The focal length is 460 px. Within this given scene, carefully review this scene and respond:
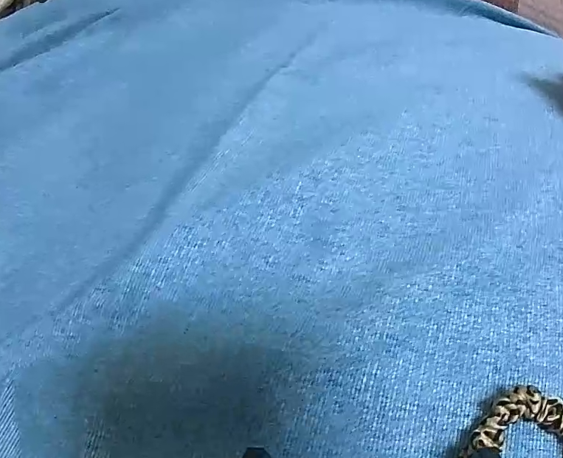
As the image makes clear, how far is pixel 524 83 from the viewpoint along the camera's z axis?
25.8 centimetres

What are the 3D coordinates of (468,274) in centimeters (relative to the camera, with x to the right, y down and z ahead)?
(6.7, 1.5, 15.2)

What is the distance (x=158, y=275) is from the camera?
16.5cm

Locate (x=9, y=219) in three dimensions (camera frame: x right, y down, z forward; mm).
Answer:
(-140, -13, 204)

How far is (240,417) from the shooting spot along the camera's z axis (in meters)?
0.125

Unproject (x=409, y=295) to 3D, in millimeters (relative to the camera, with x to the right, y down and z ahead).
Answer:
(43, 22, 148)

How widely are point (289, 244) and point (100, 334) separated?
76 mm

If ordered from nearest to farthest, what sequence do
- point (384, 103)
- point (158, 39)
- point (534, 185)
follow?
point (534, 185) < point (384, 103) < point (158, 39)

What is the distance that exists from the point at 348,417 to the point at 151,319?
76 millimetres

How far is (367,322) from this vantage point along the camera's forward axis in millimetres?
142

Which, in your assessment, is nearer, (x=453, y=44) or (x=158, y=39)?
(x=453, y=44)

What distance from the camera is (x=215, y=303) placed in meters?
0.153

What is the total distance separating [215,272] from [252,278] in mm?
14

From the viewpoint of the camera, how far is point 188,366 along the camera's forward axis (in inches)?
5.42

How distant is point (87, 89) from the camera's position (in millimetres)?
285

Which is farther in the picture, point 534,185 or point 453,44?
point 453,44

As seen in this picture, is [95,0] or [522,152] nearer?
[522,152]

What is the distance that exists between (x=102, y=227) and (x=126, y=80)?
140mm

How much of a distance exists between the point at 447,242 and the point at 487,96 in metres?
0.130

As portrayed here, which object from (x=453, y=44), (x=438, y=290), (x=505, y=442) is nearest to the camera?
(x=505, y=442)

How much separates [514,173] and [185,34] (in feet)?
0.844

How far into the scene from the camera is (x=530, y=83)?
0.851 feet

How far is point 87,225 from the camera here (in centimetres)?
19.0
